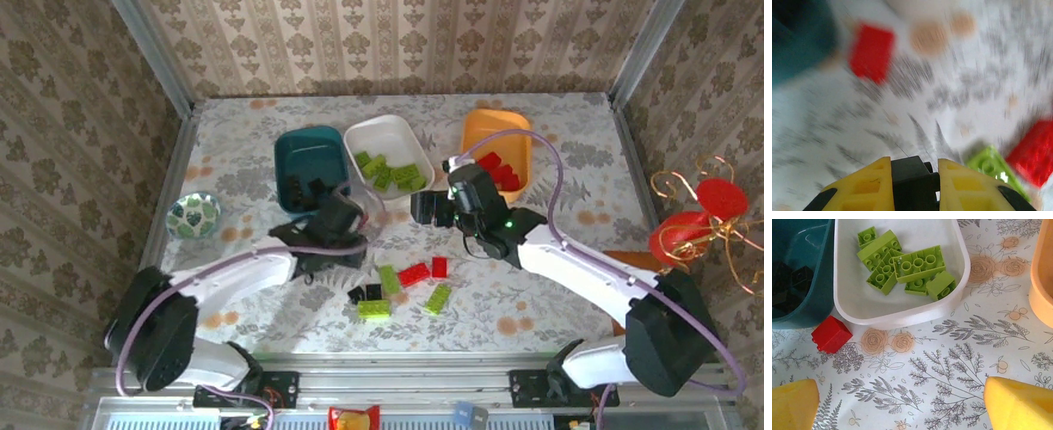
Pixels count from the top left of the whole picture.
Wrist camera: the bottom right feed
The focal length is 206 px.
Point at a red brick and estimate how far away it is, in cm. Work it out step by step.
Pixel: (831, 334)
Opposite edges: (819, 324), (841, 347)
Size in pixels = sqrt((841 - 819)^2 + (347 - 324)^2) = 32 px
Actual size ≈ 4.3 cm
Distance = focal length * actual size / size in pixels = 206 * 4.3 / 32 = 27.7 cm
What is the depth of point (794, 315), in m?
0.263
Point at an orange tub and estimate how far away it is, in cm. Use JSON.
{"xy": [1050, 284], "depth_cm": 23.6}
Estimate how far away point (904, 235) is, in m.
0.337
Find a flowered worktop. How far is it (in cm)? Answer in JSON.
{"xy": [950, 358], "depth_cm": 24.4}
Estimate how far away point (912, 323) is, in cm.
26.1
